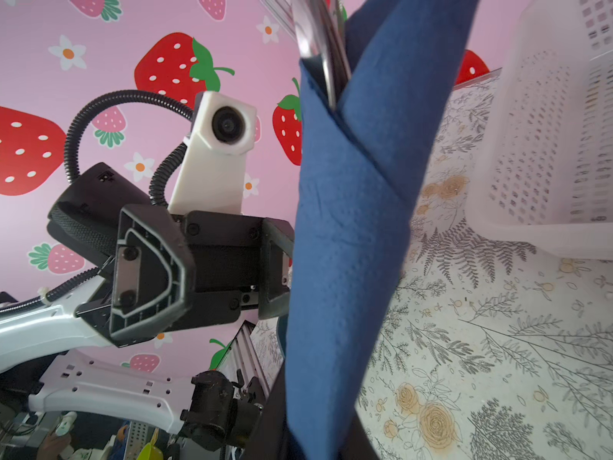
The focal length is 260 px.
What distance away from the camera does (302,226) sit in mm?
62

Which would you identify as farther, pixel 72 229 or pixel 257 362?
pixel 257 362

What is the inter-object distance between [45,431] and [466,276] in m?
1.05

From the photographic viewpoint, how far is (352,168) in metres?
0.05

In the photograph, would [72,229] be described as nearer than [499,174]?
Yes

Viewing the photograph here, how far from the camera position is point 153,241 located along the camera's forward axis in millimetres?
119

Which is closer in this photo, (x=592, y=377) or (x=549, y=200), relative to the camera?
(x=592, y=377)

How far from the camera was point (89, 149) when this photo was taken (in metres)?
0.57

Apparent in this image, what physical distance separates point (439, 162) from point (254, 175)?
1.526ft

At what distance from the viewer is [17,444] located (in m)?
0.66

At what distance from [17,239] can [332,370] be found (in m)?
0.79

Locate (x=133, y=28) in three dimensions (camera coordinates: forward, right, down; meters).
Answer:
(0.574, -0.389, -0.424)

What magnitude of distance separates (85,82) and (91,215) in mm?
560

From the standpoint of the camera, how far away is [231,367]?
0.69 metres

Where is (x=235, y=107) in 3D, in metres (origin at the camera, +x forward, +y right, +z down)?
(0.168, -0.047, -0.075)

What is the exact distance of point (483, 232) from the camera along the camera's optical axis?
22.9 cm

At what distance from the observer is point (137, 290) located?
13.4 centimetres
